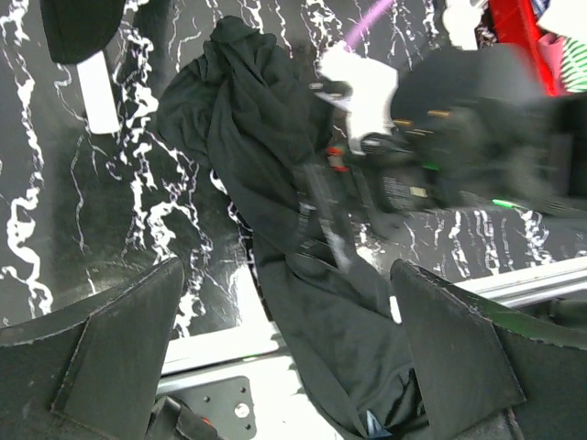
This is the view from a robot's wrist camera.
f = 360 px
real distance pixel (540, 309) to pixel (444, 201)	45.1 cm
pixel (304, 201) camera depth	30.1 cm
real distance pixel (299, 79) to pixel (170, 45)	17.8 cm
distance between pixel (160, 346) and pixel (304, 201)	19.6 cm
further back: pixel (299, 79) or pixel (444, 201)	pixel (299, 79)
